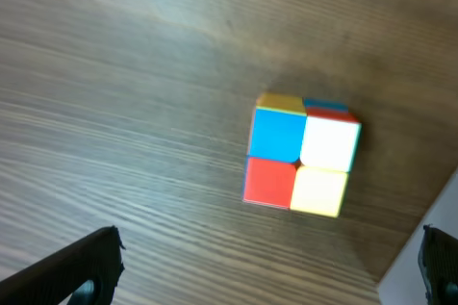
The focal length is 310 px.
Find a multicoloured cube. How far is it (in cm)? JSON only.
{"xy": [304, 132], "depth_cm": 14.7}
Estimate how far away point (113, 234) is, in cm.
9.2
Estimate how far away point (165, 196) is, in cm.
21.9
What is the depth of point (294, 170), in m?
0.153
